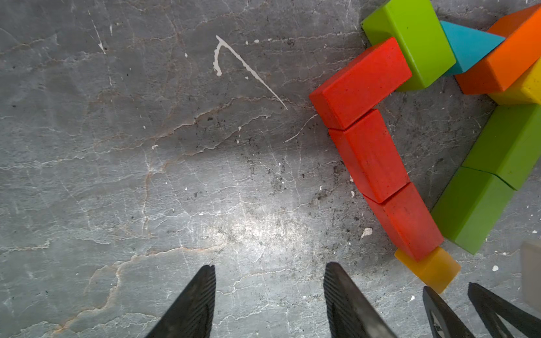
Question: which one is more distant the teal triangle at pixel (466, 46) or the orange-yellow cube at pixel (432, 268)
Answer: the orange-yellow cube

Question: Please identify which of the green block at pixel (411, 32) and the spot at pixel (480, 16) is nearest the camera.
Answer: the green block at pixel (411, 32)

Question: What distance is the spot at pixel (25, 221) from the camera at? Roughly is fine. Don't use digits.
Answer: six inches

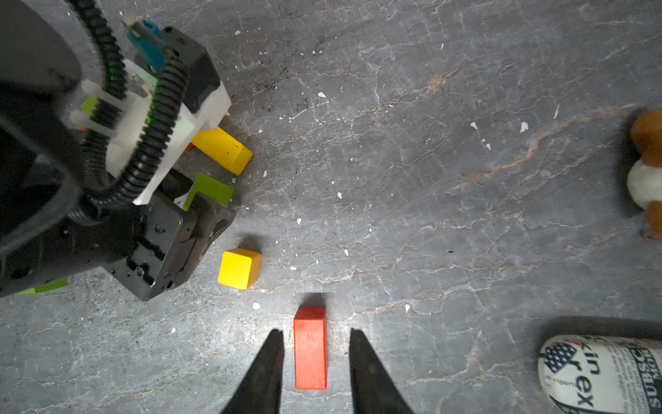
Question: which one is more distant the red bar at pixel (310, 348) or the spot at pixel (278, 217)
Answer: the spot at pixel (278, 217)

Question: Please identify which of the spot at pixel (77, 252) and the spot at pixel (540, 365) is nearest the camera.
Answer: the spot at pixel (77, 252)

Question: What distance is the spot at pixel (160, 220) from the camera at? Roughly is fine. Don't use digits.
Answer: six inches

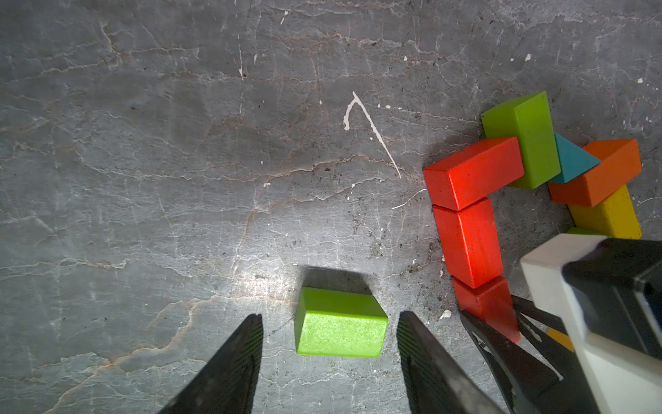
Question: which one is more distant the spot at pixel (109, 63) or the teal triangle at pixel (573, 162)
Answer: the teal triangle at pixel (573, 162)

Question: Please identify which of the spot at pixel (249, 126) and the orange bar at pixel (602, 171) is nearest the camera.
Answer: the spot at pixel (249, 126)

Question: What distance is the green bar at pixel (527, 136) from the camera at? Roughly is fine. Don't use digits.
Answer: seven inches

